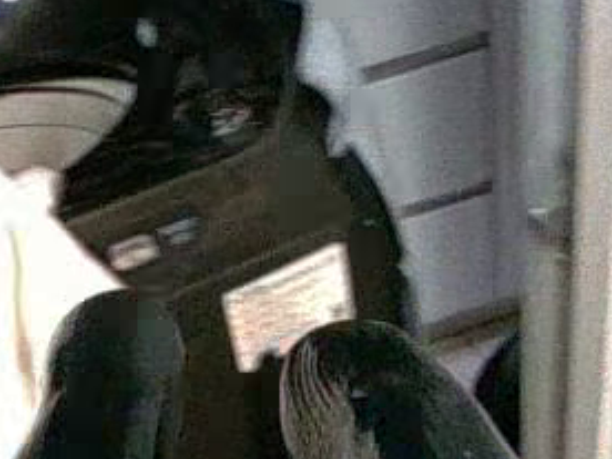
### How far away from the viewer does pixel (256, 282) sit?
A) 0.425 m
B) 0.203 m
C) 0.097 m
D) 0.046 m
A

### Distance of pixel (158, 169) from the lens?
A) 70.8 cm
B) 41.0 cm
B

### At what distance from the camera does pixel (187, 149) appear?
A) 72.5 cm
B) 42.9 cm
B

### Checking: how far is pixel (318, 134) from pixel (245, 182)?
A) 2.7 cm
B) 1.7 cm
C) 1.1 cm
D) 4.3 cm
D

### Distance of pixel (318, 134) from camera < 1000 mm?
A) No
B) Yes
B

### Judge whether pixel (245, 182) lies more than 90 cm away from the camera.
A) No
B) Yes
A

